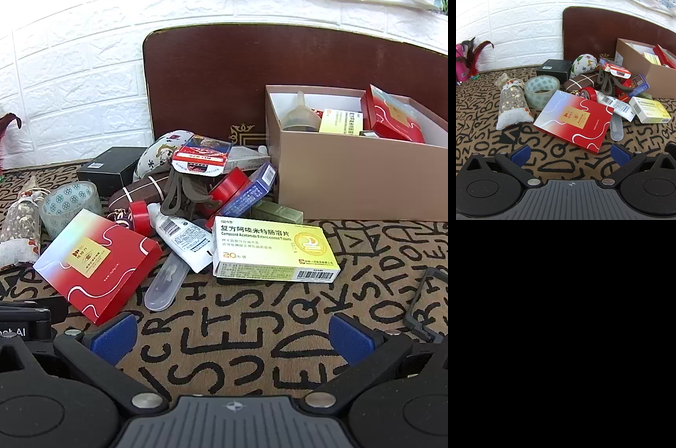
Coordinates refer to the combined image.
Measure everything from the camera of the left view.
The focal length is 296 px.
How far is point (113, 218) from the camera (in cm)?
36.1
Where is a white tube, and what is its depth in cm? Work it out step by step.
Position in the image: (183, 234)
Opposite edges: (168, 246), (192, 222)
Apparent span = sqrt((192 - 168)^2 + (246 - 222)^2) = 34 px
Physical span: about 3.9 cm
Distance = focal length * physical span / apparent span = 296 * 3.9 / 34 = 34.0 cm
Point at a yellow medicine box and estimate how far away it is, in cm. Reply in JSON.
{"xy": [274, 250], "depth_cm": 28.1}
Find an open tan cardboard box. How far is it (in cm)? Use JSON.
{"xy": [376, 178], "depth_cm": 32.5}
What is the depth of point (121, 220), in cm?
34.3
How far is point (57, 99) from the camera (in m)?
0.51
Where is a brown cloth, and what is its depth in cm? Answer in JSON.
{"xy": [249, 343], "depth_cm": 23.8}
